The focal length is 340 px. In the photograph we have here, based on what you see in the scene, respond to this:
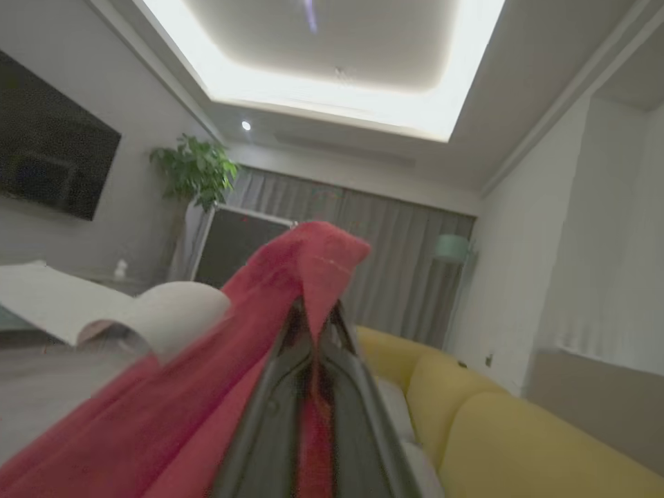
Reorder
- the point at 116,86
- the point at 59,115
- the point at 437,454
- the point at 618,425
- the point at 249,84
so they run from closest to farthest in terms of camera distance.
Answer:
the point at 618,425 < the point at 437,454 < the point at 59,115 < the point at 116,86 < the point at 249,84

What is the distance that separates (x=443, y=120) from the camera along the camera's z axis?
277.9cm

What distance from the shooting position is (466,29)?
197.8cm

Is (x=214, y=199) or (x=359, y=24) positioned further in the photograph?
(x=214, y=199)

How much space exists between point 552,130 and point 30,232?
3.468m

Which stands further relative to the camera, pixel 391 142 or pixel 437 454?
pixel 391 142

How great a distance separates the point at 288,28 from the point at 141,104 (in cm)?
136.9

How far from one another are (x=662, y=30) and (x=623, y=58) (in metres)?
0.212

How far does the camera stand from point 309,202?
3.784 m

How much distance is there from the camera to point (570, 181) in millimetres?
1787

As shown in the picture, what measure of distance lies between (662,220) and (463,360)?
4.934 ft

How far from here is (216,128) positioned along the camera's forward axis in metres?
3.795

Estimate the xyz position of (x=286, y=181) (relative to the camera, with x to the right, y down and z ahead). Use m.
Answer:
(-0.511, -0.747, 3.856)

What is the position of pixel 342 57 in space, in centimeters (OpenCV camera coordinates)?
(6.3, -129.7, 241.3)

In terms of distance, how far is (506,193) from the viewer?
2.872 metres

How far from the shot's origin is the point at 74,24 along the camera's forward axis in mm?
2110

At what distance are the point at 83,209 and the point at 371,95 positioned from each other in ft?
7.479

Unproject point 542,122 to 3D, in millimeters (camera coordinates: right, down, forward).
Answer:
(1413, -850, 2416)

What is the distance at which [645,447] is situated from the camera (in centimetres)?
84.0

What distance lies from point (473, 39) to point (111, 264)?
302.2 cm

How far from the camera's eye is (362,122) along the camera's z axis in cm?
301.8

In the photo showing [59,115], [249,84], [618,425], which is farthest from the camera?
[249,84]
